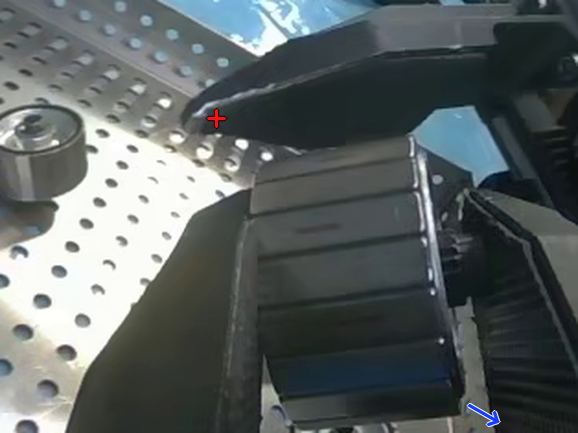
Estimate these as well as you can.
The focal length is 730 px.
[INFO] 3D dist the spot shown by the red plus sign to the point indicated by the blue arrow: 5.9 cm
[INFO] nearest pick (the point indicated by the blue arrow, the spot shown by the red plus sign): the point indicated by the blue arrow
